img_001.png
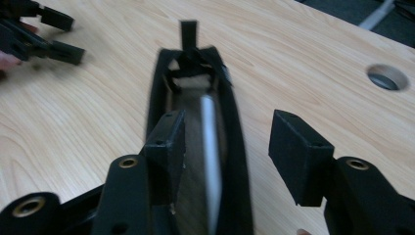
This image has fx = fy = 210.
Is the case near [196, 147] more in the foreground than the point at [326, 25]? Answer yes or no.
yes
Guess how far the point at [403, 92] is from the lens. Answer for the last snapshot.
0.265 m
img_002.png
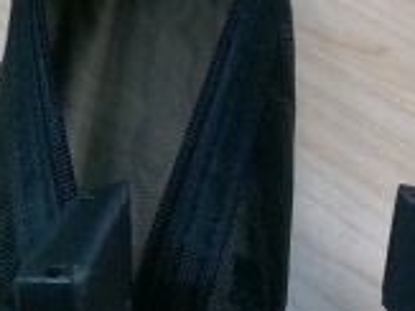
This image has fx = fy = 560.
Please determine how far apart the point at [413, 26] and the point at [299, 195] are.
0.113 m
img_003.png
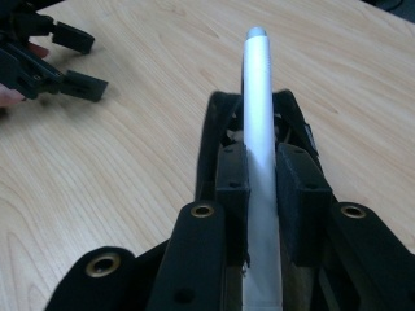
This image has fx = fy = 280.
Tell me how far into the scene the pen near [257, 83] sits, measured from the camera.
0.122 m
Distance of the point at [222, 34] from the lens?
0.353 m
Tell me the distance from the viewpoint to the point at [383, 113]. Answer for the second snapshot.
0.220 m
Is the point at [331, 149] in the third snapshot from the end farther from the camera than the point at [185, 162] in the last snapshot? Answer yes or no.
no
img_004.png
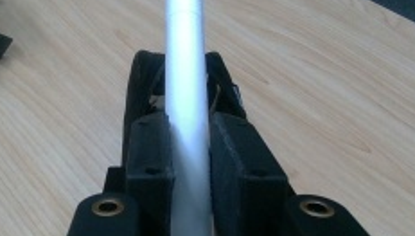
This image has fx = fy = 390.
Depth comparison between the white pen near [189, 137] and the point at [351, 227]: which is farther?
the white pen near [189, 137]
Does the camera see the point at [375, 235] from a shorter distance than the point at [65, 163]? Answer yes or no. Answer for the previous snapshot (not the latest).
yes
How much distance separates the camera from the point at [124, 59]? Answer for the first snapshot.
0.304 m
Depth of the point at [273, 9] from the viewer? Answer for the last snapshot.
0.434 m
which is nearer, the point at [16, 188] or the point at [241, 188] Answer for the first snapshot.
the point at [241, 188]
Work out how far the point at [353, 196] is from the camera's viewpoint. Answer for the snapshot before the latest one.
0.215 m
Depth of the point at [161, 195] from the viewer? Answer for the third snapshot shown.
0.236 m
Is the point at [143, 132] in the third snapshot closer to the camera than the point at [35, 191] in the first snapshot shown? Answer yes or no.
no
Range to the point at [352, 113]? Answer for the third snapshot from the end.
0.220 m
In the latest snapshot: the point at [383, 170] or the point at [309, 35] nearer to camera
the point at [383, 170]
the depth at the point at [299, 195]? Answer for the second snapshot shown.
0.194 m
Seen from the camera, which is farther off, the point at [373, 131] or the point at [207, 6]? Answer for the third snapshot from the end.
the point at [207, 6]
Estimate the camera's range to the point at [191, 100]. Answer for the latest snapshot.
0.114 m
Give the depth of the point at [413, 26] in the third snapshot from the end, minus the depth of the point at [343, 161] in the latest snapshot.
-0.059 m
